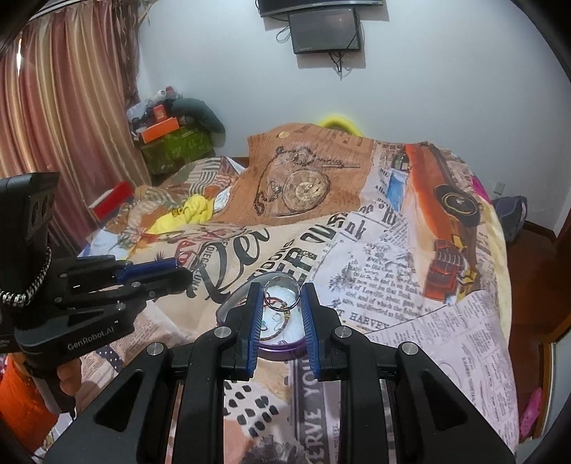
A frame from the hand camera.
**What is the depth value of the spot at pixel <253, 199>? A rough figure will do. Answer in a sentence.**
The spot at pixel <253, 199> has a depth from the camera of 61 cm.

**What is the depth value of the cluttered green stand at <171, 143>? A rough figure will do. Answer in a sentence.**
The cluttered green stand at <171, 143> has a depth from the camera of 133 cm.

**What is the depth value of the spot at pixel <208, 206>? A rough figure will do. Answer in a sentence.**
The spot at pixel <208, 206> has a depth from the camera of 68 cm.

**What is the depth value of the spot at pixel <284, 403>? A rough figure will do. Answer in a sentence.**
The spot at pixel <284, 403> has a depth from the camera of 16 cm.

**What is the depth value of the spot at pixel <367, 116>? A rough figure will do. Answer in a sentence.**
The spot at pixel <367, 116> has a depth from the camera of 111 cm.

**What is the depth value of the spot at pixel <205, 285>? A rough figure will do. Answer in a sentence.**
The spot at pixel <205, 285> has a depth from the camera of 32 cm.

